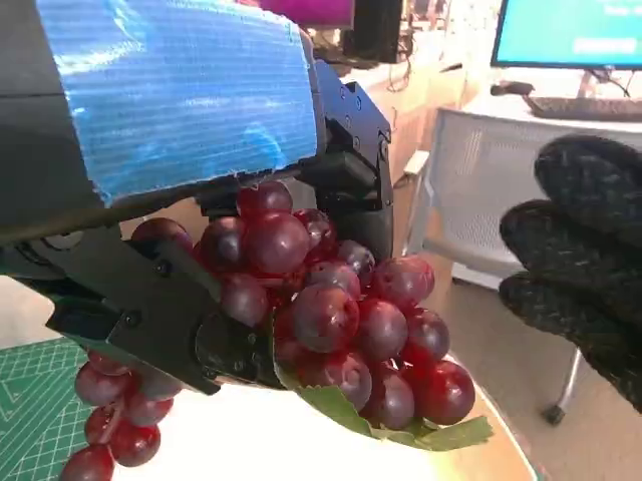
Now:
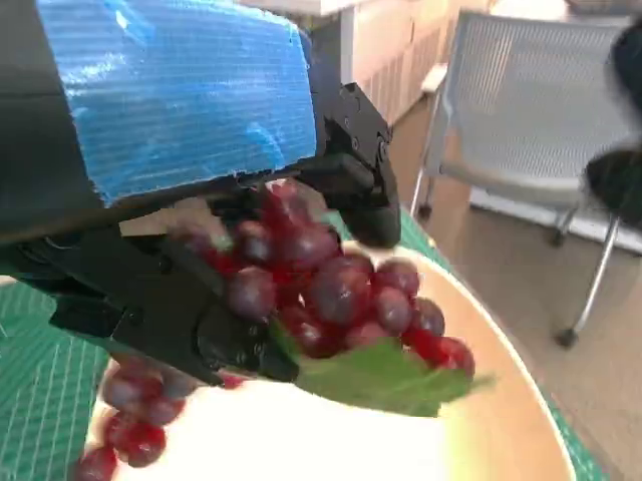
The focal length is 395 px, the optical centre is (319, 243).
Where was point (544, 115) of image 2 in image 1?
[515, 198]
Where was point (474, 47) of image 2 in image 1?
[451, 138]
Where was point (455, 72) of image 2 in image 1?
[435, 159]
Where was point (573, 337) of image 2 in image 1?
[559, 414]
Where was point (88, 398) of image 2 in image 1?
hidden
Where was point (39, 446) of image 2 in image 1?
out of view
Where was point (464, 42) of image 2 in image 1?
[442, 133]
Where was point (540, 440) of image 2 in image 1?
out of view
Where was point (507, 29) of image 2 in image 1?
[478, 124]
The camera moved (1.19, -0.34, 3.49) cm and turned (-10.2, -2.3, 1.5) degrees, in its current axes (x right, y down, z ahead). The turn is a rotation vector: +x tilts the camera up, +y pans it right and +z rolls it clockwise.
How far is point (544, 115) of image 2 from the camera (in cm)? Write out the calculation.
In image 1: (515, 198)
Lens distortion: small
Corrected for the turn = (515, 198) rotated by (10.2, 2.3, -1.5) degrees = (541, 117)
Shift in x = 541 - 544 = -3 px, too small to triangulate
Depth by eye ≈ 88.0 cm
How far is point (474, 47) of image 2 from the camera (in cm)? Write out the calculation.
In image 1: (451, 138)
Lens distortion: small
Corrected for the turn = (451, 138) rotated by (10.2, 2.3, -1.5) degrees = (475, 52)
Shift in y = 52 - 47 = 5 px, too small to triangulate
Depth by eye ≈ 84.7 cm
